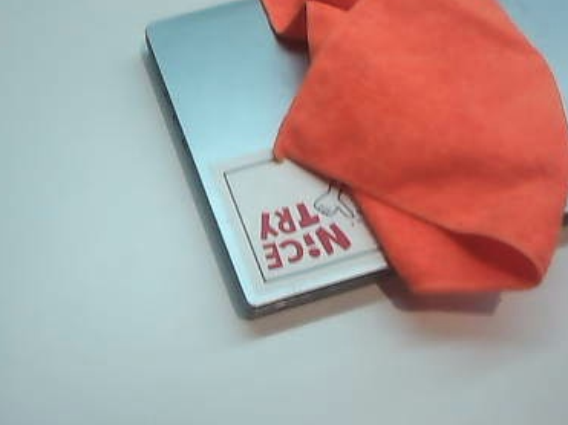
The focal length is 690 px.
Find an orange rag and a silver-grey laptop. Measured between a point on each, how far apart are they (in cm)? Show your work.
Orange rag: pixel (427, 106), depth ≈ 38.9 cm
Silver-grey laptop: pixel (297, 242), depth ≈ 38.9 cm
Gap across the image ≈ 10.5 cm
Depth gap = 38.9 - 38.9 = 0.0 cm
Straight-line distance = √(gap across the image² + depth gap²) = √(10.5² + 0.0²) = 10.5 cm
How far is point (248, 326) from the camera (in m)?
0.384
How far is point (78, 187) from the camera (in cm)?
44.0
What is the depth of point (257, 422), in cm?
35.6
